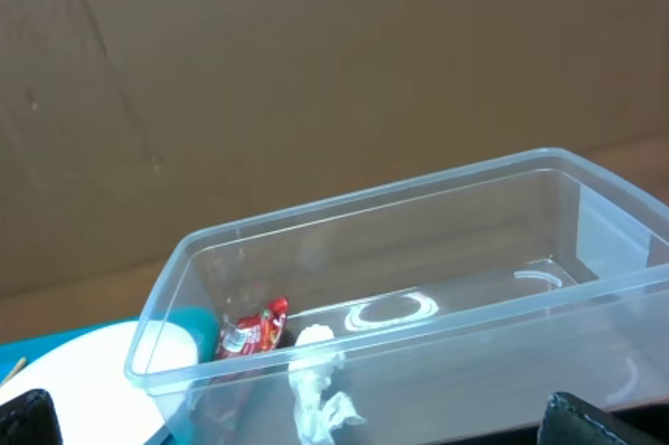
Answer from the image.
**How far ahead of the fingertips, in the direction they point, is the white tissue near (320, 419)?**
144 mm

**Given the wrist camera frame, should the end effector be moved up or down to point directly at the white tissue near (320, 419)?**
Down

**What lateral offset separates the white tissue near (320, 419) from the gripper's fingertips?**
13 mm right

